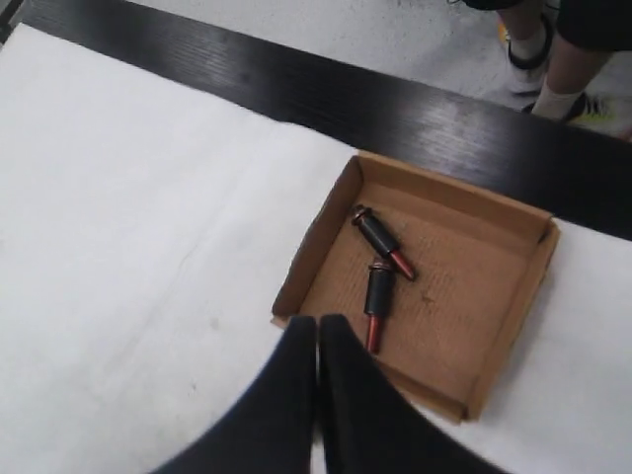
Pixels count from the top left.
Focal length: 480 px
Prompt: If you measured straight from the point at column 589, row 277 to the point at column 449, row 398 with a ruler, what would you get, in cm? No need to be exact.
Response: 13 cm.

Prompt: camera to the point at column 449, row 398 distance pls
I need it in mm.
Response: 351 mm.

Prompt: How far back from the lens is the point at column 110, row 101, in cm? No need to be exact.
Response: 56 cm.

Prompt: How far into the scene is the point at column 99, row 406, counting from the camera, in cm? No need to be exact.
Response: 43 cm.

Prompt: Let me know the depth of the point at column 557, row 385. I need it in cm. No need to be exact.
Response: 34 cm.

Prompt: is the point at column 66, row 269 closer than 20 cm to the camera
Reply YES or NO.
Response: NO.

